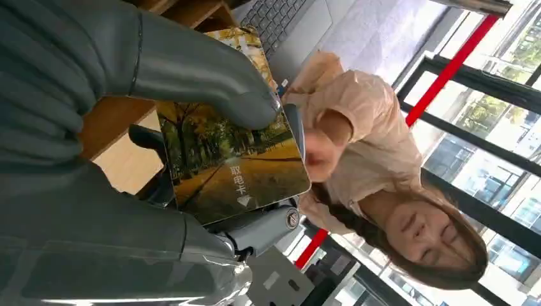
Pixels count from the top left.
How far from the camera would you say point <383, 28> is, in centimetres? 231.3 cm.
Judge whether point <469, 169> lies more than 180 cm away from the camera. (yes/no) Yes.
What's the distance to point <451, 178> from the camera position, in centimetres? 315.0 cm.
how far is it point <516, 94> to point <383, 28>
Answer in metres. 1.707 m.
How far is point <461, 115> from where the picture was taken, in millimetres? 3176 mm.
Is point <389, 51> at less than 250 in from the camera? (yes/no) Yes.
